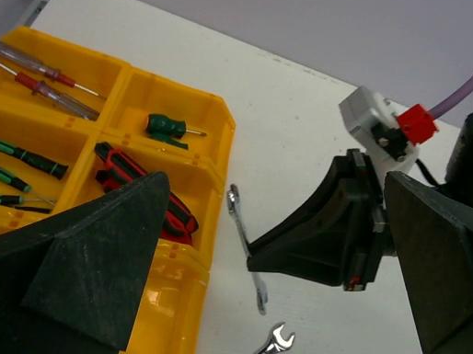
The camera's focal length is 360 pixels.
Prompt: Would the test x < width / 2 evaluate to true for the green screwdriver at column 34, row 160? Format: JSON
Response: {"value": "yes"}

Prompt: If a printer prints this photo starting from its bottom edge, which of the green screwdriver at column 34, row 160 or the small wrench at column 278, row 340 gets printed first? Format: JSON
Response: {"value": "the small wrench"}

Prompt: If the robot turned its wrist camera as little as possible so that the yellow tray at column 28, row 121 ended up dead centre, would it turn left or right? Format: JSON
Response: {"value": "left"}

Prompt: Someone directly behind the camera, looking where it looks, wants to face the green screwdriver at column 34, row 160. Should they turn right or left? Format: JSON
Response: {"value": "left"}

